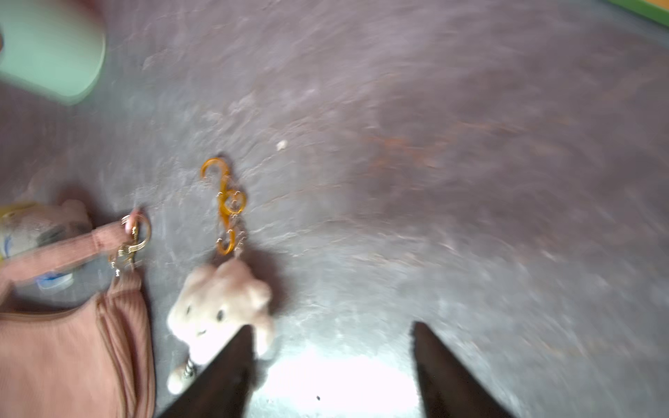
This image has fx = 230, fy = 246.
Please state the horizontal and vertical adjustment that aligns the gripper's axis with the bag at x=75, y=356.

26.0 centimetres to the left, 14.7 centimetres down

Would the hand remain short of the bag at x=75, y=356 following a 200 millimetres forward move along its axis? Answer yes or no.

no

